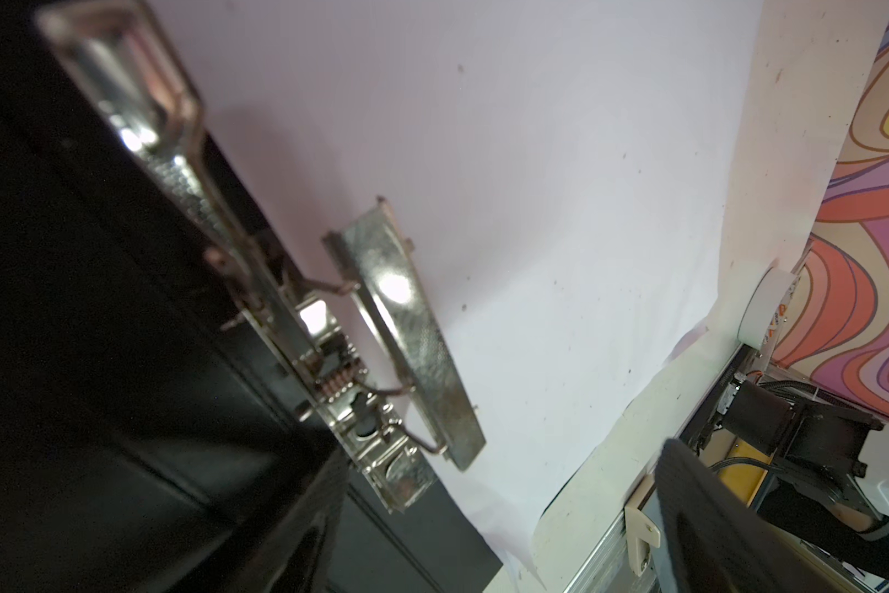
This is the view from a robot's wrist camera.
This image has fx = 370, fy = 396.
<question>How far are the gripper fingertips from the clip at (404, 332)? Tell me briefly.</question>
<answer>Something like 5 centimetres.</answer>
